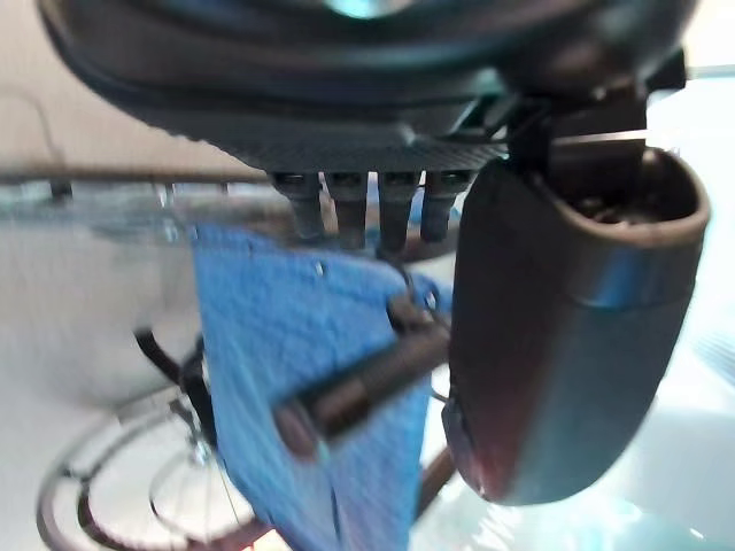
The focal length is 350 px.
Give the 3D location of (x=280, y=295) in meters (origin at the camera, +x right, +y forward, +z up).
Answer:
(-0.122, 0.408, -0.012)

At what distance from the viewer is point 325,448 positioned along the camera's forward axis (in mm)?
120

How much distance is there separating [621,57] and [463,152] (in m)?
0.03

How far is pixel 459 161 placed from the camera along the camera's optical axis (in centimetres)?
8.0

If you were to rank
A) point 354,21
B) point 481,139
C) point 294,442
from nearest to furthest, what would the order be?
point 354,21 < point 481,139 < point 294,442

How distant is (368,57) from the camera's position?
1.71 inches

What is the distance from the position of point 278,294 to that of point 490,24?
396mm

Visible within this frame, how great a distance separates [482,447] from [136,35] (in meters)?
0.08

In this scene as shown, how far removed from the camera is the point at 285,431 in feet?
0.40

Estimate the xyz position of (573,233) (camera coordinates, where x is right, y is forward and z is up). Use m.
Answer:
(0.023, 0.042, 0.006)

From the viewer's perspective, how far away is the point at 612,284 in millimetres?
41

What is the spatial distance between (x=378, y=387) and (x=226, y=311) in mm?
403

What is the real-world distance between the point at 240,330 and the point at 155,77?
46.4cm

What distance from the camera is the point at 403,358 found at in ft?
0.52

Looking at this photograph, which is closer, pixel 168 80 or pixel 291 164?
pixel 168 80

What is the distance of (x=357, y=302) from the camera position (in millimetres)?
336

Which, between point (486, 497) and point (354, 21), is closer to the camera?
point (354, 21)

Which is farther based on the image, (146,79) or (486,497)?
(486,497)

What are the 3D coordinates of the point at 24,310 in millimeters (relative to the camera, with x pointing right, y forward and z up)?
(-626, 597, -45)

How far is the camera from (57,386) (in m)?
0.66

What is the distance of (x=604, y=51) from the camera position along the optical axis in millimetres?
42

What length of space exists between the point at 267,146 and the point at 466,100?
0.04 m

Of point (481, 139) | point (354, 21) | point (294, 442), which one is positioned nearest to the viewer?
point (354, 21)
